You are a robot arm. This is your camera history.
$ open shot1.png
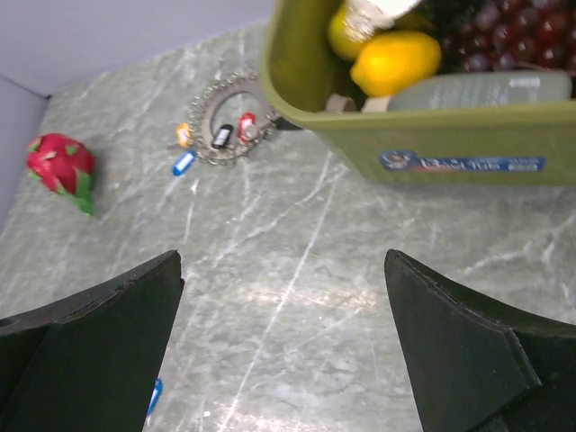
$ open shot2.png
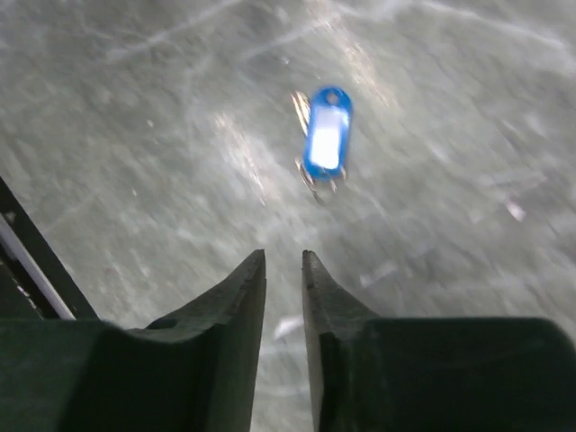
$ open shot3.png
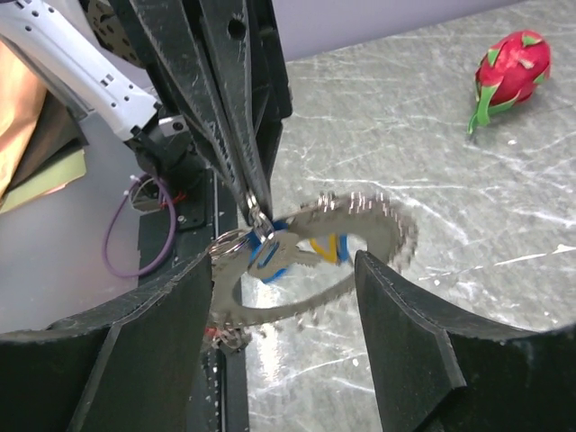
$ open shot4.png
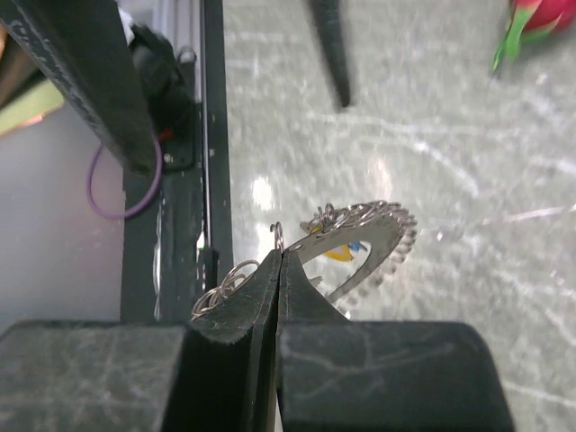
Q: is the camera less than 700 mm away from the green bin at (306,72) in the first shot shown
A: yes
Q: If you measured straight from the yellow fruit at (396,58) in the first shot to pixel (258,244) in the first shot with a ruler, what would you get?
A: 254 mm
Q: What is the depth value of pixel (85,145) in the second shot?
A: 225 mm
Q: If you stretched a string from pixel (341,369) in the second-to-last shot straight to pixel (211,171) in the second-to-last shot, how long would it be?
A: 379 mm
